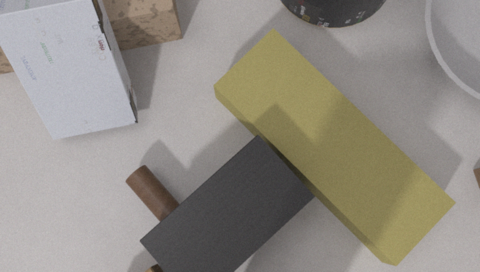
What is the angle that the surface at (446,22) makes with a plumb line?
57°.

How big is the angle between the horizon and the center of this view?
81°.

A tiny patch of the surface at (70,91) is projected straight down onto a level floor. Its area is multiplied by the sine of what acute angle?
32°.

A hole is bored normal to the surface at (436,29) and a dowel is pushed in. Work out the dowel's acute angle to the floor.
39°.

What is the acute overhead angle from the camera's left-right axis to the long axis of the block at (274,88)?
45°.

